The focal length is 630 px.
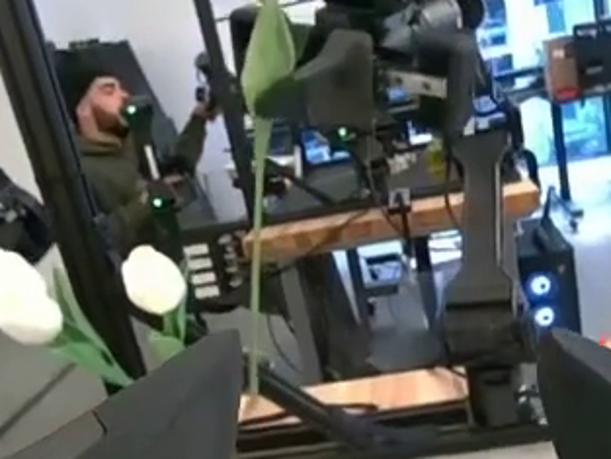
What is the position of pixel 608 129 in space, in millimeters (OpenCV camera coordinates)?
(1965, -647, 3999)

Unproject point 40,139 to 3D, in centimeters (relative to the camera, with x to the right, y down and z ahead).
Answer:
(-22.9, -7.7, 56.6)

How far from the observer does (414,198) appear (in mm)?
1726

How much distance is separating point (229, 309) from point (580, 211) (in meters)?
3.03

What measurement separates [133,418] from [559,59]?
14.135 feet

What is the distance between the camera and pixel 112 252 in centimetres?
61.2

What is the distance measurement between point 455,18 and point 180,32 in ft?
10.74

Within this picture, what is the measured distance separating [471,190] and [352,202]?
113.2 cm

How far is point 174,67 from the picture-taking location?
3.52m

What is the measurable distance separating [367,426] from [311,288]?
1.14 meters

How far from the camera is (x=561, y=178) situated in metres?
4.09

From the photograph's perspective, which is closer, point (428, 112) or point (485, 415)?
point (428, 112)

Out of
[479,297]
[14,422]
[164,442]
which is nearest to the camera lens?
[164,442]

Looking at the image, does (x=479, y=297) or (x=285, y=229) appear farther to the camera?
(x=285, y=229)

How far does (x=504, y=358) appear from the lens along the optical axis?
0.58 meters

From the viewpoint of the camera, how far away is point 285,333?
1.82 metres

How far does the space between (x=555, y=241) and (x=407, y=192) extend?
2.584 ft

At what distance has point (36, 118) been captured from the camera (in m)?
0.56

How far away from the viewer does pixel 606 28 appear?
150.50 inches

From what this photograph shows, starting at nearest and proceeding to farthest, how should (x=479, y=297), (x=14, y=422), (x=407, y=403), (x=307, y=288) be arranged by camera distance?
(x=479, y=297)
(x=407, y=403)
(x=307, y=288)
(x=14, y=422)

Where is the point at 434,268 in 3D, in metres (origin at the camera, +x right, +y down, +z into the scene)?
(0.607, 0.183, 2.933)

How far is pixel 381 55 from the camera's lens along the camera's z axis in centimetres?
40.0

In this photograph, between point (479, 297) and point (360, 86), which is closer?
point (360, 86)
